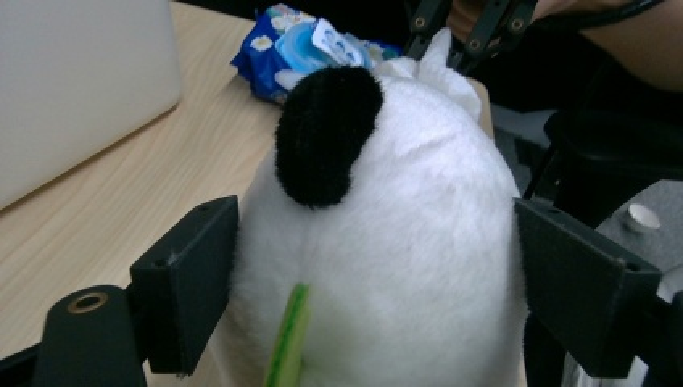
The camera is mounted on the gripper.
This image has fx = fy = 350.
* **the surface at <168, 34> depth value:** 30.4 cm
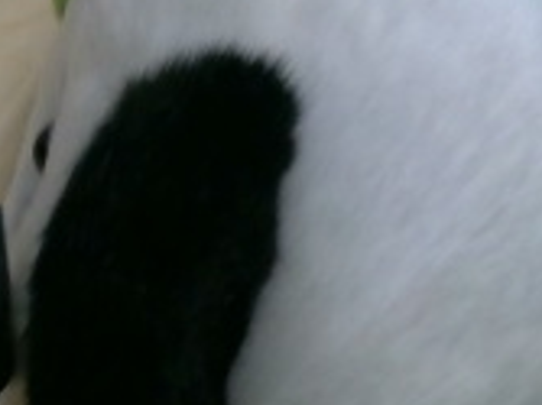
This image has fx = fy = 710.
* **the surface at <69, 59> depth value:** 8.7 cm
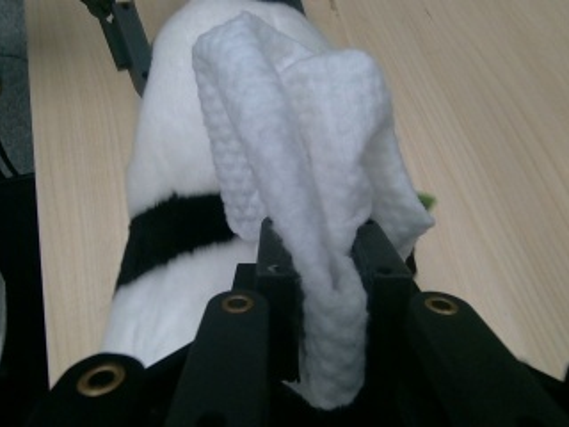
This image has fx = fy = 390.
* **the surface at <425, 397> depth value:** 6.3 cm
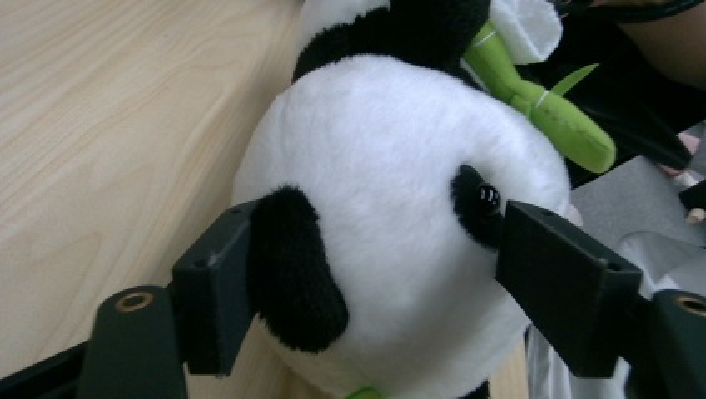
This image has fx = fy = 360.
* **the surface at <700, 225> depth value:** 209.5 cm
